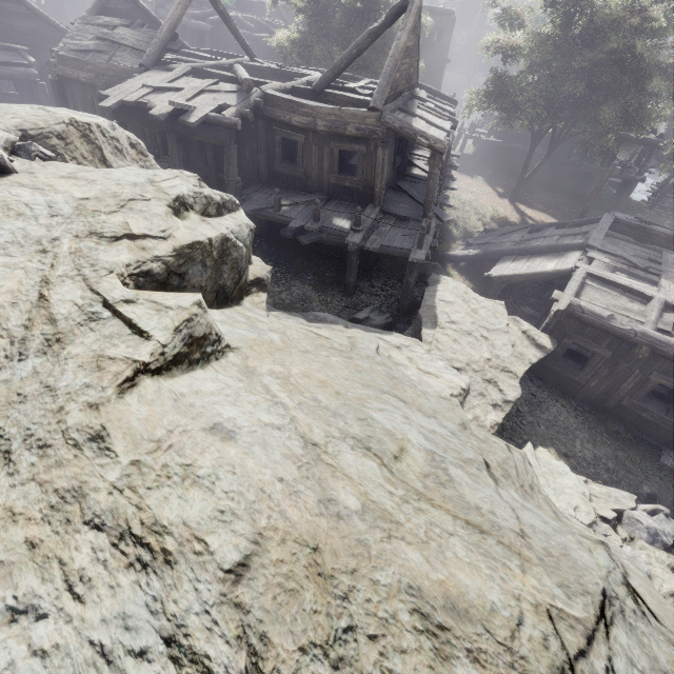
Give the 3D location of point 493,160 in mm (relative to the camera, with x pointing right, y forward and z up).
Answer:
(14197, 30594, 16014)

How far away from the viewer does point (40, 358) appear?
233cm

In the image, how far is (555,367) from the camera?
11.2 meters

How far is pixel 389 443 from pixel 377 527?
0.72 meters

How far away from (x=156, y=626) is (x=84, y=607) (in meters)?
0.32

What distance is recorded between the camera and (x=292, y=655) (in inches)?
51.3

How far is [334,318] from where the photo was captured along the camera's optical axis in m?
10.3

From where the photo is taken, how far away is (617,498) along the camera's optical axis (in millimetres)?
8359

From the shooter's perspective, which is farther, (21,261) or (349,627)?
(21,261)

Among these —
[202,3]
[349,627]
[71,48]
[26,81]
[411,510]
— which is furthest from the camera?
[202,3]

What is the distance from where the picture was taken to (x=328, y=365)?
11.6 ft

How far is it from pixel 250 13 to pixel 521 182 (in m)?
34.9

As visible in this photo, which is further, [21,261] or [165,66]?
[165,66]

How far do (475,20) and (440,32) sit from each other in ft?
188

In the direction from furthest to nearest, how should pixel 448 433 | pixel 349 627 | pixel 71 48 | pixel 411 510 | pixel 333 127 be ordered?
pixel 71 48
pixel 333 127
pixel 448 433
pixel 411 510
pixel 349 627

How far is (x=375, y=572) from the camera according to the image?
1.54m

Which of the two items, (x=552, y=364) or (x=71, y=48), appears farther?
(x=71, y=48)

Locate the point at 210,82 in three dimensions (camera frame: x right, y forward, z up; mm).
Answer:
(-4510, 11977, 9039)

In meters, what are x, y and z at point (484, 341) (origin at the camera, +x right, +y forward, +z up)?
(4.27, 9.73, -0.14)

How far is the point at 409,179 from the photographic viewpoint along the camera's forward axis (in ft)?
53.0

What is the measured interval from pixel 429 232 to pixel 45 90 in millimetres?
22382

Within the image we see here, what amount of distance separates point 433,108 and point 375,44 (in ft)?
55.7

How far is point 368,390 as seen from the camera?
3.15 metres
